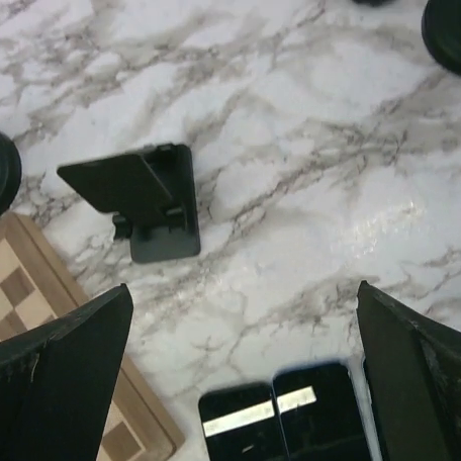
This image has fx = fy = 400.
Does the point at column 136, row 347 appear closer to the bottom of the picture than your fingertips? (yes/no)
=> Yes.
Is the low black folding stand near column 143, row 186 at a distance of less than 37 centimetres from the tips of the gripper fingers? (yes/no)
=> Yes.
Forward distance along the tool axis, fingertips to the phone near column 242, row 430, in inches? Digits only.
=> 0.8
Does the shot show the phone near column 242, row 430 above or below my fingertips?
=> Below.
